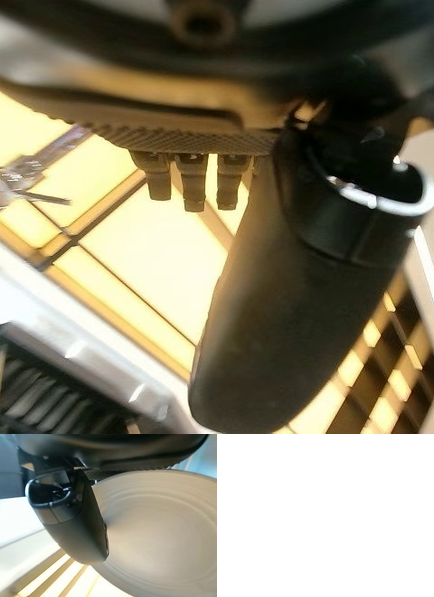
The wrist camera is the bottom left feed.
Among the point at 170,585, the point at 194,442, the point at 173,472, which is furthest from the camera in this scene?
the point at 170,585

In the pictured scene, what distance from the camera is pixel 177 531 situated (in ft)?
0.352

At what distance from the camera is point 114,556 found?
0.156 metres

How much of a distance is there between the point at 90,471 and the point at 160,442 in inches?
1.66

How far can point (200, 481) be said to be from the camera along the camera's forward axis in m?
0.077

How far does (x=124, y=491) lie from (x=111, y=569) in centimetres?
13.1

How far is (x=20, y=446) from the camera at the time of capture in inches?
1.74

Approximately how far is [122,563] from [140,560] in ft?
0.095

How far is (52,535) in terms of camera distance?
64 mm

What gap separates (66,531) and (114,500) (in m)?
0.062

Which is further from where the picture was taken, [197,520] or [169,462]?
[197,520]

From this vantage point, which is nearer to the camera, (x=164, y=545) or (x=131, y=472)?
(x=131, y=472)

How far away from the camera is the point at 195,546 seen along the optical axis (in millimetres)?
106

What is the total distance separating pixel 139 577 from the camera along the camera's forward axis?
163 mm

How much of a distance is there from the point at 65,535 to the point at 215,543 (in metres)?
0.133

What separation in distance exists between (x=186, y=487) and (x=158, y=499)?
0.022 metres

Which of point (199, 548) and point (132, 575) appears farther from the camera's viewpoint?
point (132, 575)

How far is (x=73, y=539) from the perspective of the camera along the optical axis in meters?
0.067

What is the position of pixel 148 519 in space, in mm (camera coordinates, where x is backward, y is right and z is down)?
(-113, 44, 1)

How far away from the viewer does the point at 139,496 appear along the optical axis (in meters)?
0.098

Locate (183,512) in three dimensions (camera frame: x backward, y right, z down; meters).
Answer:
(-0.095, 0.069, -0.006)

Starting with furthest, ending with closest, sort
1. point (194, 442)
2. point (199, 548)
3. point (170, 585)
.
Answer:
point (170, 585), point (199, 548), point (194, 442)

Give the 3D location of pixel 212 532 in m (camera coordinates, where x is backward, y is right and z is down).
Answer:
(-0.094, 0.096, 0.013)
